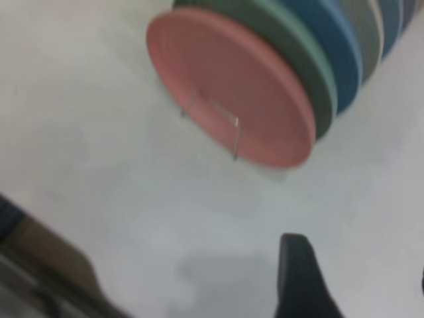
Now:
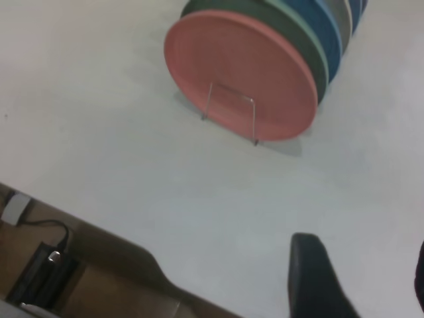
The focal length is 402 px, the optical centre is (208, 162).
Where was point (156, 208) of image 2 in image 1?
[108, 212]
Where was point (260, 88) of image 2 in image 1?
[253, 108]
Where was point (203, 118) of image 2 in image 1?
[182, 115]
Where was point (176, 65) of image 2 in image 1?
[162, 53]
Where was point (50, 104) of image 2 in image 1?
[9, 60]
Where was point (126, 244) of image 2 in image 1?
[67, 247]
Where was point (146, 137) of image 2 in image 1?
[114, 125]
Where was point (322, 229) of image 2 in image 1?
hidden
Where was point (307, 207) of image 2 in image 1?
[276, 245]
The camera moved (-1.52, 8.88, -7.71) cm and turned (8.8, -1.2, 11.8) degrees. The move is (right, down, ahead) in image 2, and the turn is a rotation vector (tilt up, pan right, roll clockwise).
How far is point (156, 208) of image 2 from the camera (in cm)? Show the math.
Match in image 1: (108, 212)
Lens distortion: small
Without the rotation = (108, 212) rotated by (-8.8, 1.2, -11.8) degrees = (133, 295)
Parallax in y = 295 − 208 = 87 px
Pixels from centre = 295 − 162 = 133 px
Depth = (focal length × move down − pixels from centre × move ahead) / parallax = (402 × 8.88 − 133 × (-7.71)) / 87 = (3569.76 − (-1025.43)) / 87 = 4595.19 / 87 = 52.8 cm
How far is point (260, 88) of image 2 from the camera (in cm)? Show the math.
Match in image 1: (253, 108)
Lens distortion: small
Without the rotation = (253, 108) rotated by (-8.8, 1.2, -11.8) degrees = (255, 161)
Parallax in y = 161 − 88 = 73 px
Pixels from centre = 161 − 162 = -1 px
Depth = (focal length × move down − pixels from centre × move ahead) / parallax = (402 × 8.88 − (-1) × (-7.71)) / 73 = (3569.76 − 7.71) / 73 = 3562.05 / 73 = 48.8 cm
